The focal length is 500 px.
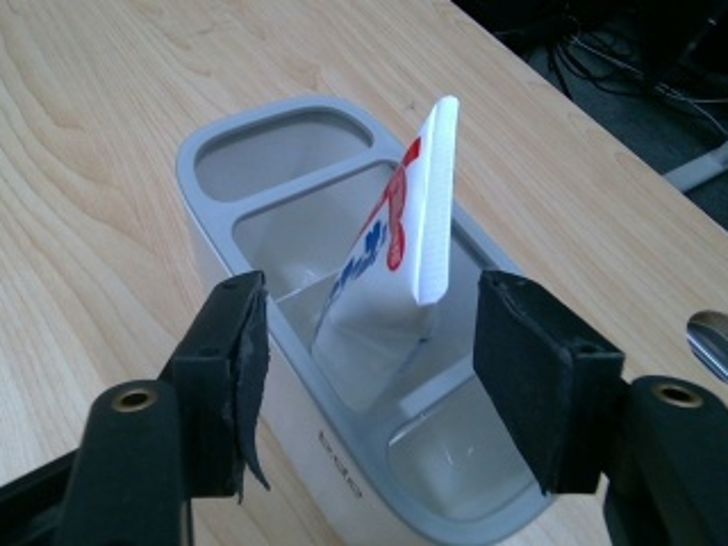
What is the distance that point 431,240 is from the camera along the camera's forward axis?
0.08 m

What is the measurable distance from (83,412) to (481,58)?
390mm

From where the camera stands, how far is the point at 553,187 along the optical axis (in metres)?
0.35

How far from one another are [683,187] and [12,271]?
1.60m

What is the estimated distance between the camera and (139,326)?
0.24 metres

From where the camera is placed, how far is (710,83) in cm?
172.7

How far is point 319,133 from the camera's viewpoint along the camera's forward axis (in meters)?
0.19

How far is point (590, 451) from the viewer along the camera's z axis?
75 millimetres

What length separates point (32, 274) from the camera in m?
0.24

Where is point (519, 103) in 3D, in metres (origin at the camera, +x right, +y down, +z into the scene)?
(0.122, -0.133, 0.396)

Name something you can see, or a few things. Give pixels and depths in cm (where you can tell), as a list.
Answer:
- white toothpaste tube (385, 267)
- grey divided holder (217, 265): 14.7 cm

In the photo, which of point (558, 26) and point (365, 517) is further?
point (558, 26)

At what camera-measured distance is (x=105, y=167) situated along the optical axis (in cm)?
28.9

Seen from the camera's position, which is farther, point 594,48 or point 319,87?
point 594,48

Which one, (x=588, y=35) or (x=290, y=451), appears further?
(x=588, y=35)

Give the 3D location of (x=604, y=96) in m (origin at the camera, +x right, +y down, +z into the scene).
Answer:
(0.762, -0.563, 1.623)

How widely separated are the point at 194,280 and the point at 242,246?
11.0 cm

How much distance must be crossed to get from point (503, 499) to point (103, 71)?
0.36 meters
